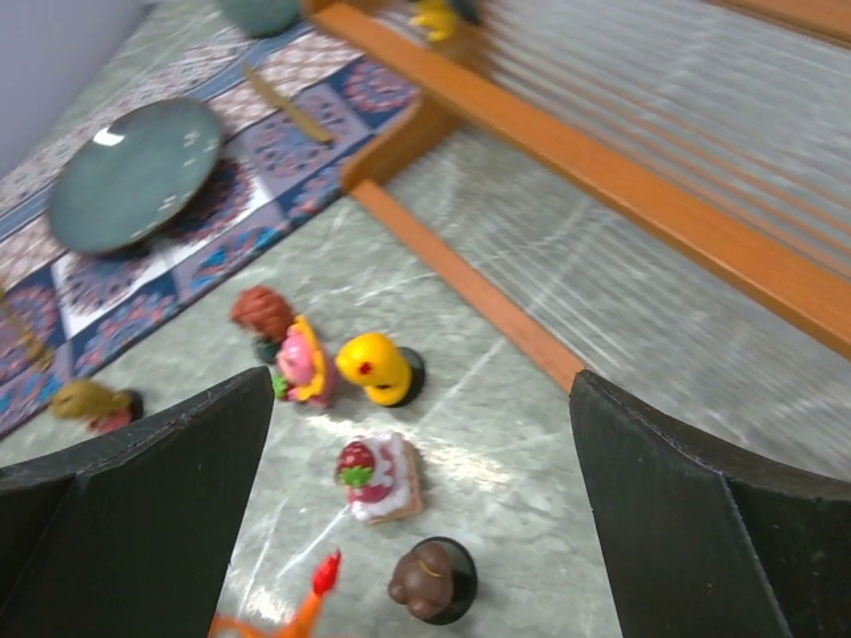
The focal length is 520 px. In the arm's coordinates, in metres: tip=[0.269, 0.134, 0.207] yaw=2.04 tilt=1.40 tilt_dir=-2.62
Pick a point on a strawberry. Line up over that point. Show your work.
Strawberry: at (355, 464)
Spot straight below the gripper: (522, 503)
Error right in the image ≈ -0.078 m
Error up in the image ≈ 0.013 m
Image right, in the arm's axes = (cos(yaw), sin(yaw)) = (cos(2.04), sin(2.04)) = (-0.452, 0.892)
Image up, in the arm's axes = (-sin(yaw), cos(yaw)) = (-0.892, -0.452)
Move = error right * image right + error up * image up = -0.078 * (-0.452, 0.892) + 0.013 * (-0.892, -0.452) = (0.024, -0.075) m
Goal = tip + move = (0.269, 0.134) + (0.024, -0.075) = (0.293, 0.059) m
Distance to move = sqrt(0.024^2 + (-0.075)^2) = 0.079 m
Already lined up (within 0.02 m)? 0.079 >= 0.02, so no
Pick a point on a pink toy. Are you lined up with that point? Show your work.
Pink toy: at (309, 371)
Spot straight below the gripper: (522, 503)
Error right in the image ≈ -0.128 m
Error up in the image ≈ 0.082 m
Image right, in the arm's axes = (cos(yaw), sin(yaw)) = (cos(2.04), sin(2.04)) = (-0.452, 0.892)
Image up, in the arm's axes = (-sin(yaw), cos(yaw)) = (-0.892, -0.452)
Move = error right * image right + error up * image up = -0.128 * (-0.452, 0.892) + 0.082 * (-0.892, -0.452) = (-0.015, -0.151) m
Goal = tip + move = (0.269, 0.134) + (-0.015, -0.151) = (0.254, -0.017) m
Distance to move = sqrt((-0.015)^2 + (-0.151)^2) = 0.152 m
Lined up (within 0.02 m)? 0.152 >= 0.02, so no
